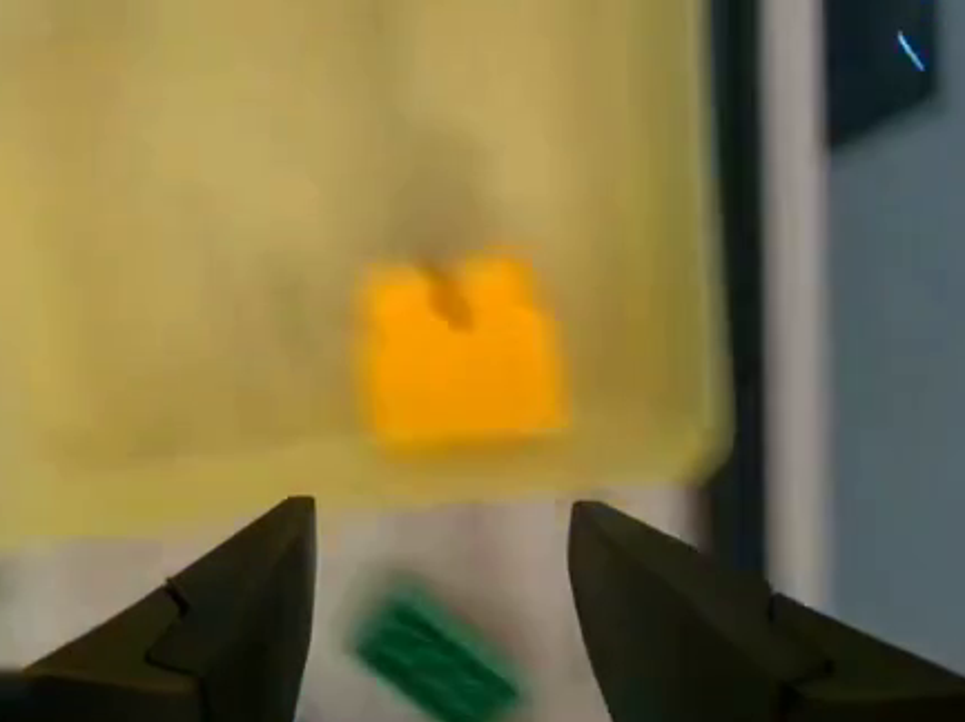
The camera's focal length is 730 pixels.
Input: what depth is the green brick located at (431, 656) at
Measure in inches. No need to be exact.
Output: 10
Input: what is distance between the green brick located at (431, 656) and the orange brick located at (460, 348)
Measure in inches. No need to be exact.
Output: 4
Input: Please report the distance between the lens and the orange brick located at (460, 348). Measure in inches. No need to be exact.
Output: 9
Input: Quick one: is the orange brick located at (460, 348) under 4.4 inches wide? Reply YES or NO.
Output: YES.
